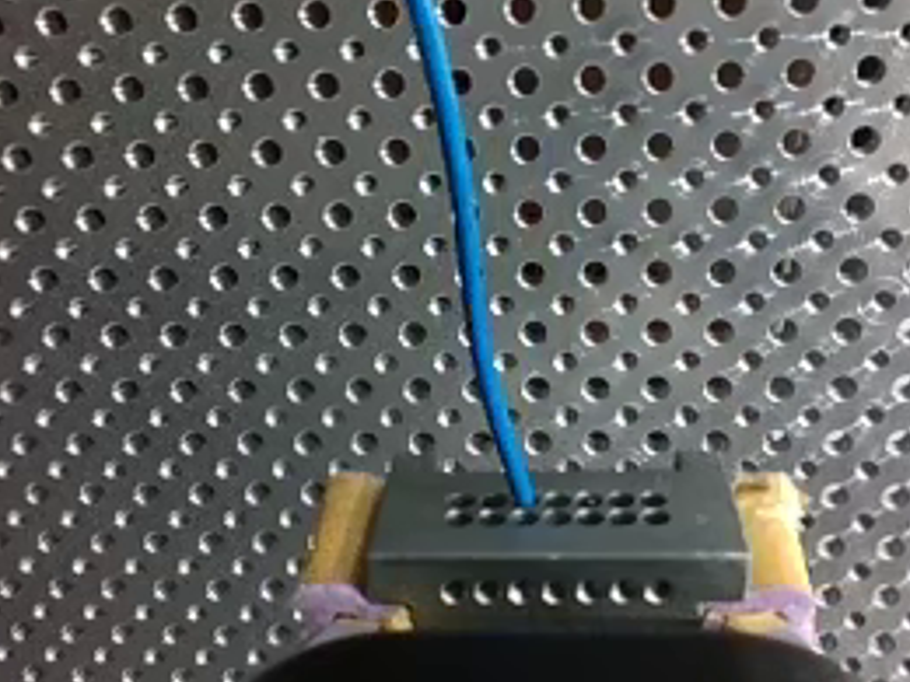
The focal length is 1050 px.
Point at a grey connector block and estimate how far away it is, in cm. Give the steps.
Location: (628, 550)
Edge pixels: (372, 545), (743, 540)
Size in the image = √((743 - 372)² + (545 - 540)²) = 371 px
True size ≈ 3.8 cm
Depth = focal length × true size / size in the image = 1050 × 3.8 / 371 = 10.8 cm
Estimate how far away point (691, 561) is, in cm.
10.6
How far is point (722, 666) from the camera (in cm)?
7.9
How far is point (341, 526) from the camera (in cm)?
11.8
